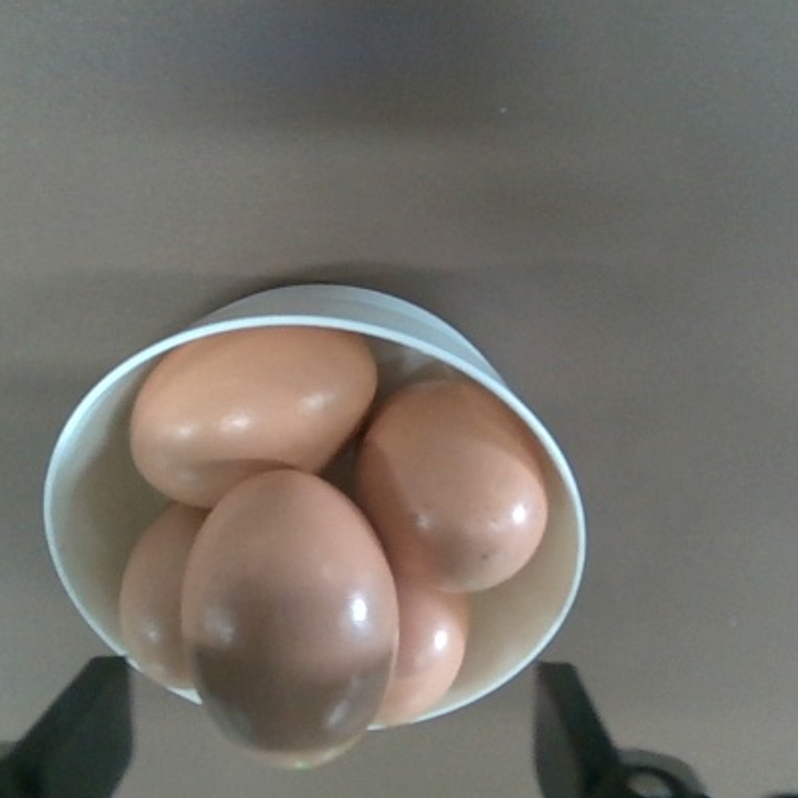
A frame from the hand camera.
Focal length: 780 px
Estimate the distance from the fingertips to the bowl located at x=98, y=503. (in centimeters)

Approx. 7.3 cm.

How far do the fingertips need to slide left or right to match up with the brown egg located at x=240, y=403? (in centimeters)

Left 2.0 cm.

Up or down from the gripper's aim in the wrist cam: how far to the brown egg located at x=240, y=403? (in centimeters)

Up 6.0 cm.

